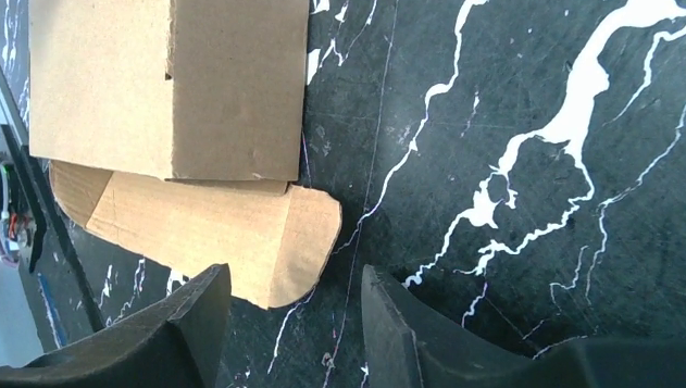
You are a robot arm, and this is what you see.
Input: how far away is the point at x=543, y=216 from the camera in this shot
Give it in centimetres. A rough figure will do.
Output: Close to 12 cm.
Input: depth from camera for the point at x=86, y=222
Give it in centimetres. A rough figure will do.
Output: The depth is 29 cm.
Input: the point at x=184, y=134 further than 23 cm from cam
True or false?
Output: False.
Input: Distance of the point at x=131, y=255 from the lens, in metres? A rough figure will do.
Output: 0.29 m or so.
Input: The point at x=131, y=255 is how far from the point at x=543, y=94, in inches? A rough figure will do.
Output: Just about 10 in.
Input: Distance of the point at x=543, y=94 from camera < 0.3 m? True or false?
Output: True.
